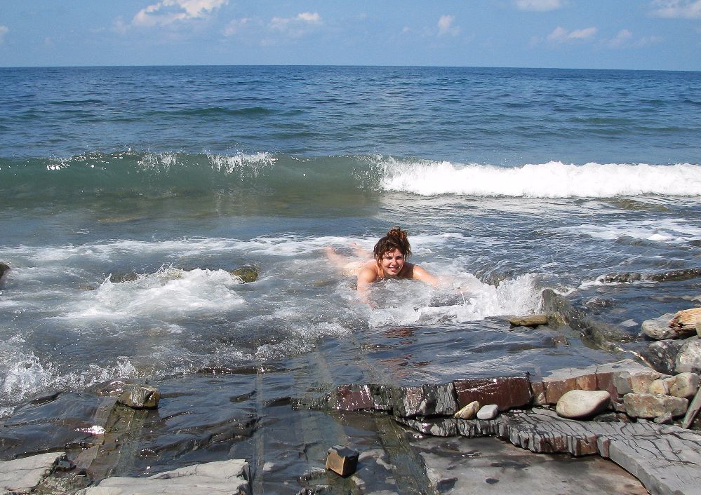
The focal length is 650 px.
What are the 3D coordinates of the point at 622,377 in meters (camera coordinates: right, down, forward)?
(1.54, 0.74, 3.78)

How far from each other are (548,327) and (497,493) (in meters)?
2.66

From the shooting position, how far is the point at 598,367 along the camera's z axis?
4001mm

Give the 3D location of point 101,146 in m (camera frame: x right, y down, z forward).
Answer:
(-6.25, -2.55, 16.16)

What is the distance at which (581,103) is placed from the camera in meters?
27.8

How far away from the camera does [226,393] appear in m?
4.10

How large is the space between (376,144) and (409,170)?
292cm

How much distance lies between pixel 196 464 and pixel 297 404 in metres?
0.93

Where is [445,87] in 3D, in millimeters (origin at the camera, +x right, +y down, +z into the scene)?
(5104, -8613, 35477)

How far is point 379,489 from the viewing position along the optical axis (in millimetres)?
2967

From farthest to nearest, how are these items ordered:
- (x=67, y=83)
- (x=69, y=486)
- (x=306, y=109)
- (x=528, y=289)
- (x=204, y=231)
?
(x=67, y=83) > (x=306, y=109) > (x=204, y=231) > (x=528, y=289) > (x=69, y=486)

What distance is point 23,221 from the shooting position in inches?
408

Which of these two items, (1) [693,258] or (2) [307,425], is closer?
(2) [307,425]

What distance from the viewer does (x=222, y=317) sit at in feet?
18.6

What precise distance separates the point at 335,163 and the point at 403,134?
14.2ft

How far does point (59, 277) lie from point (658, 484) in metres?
6.12

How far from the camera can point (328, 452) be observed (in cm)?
319

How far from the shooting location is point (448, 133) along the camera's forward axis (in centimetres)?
1974

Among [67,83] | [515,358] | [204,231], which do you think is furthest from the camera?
[67,83]

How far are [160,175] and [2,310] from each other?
8.74 metres

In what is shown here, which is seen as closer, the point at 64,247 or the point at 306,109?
the point at 64,247

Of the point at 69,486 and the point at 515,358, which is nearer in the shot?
the point at 69,486

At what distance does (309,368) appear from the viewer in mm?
4511
